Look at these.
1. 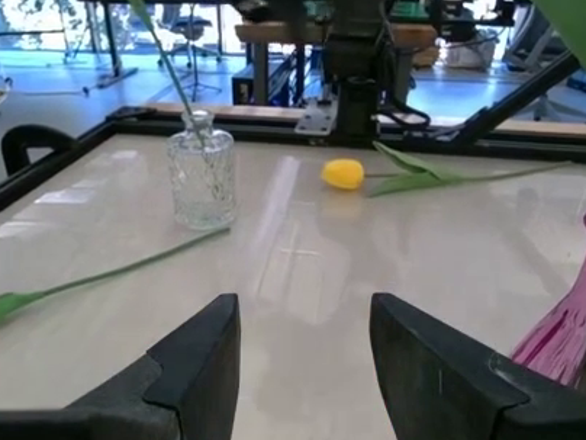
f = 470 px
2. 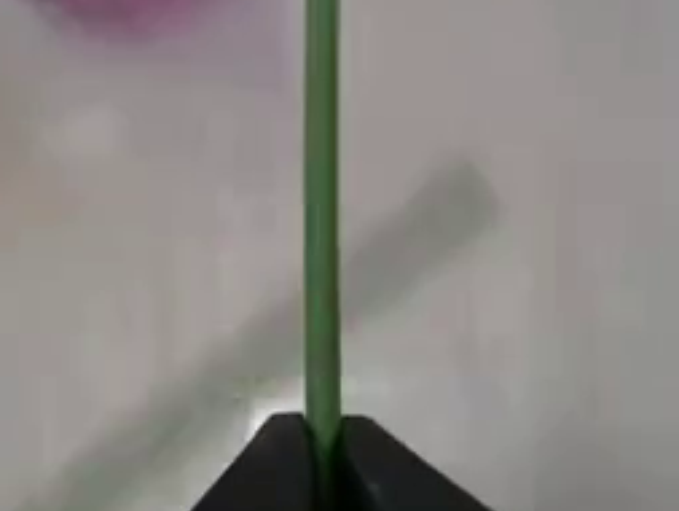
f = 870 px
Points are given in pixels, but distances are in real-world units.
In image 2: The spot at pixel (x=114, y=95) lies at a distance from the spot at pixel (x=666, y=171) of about fourteen centimetres.
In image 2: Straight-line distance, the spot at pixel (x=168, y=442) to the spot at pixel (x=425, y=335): seven centimetres.
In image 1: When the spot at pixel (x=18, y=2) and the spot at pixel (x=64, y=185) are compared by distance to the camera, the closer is the spot at pixel (x=64, y=185).
